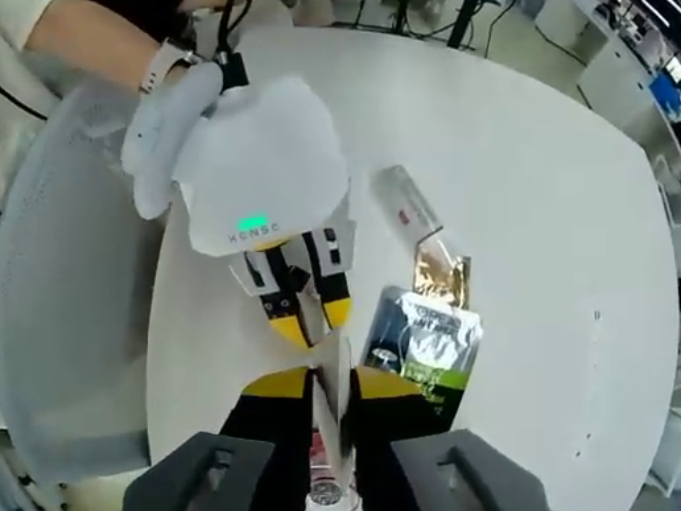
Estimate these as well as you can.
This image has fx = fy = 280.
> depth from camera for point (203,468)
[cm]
4.6
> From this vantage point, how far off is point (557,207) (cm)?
32.0
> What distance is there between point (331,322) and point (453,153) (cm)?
26.3
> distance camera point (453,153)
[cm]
32.3
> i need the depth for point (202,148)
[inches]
3.1
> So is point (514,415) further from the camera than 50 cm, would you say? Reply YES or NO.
NO.
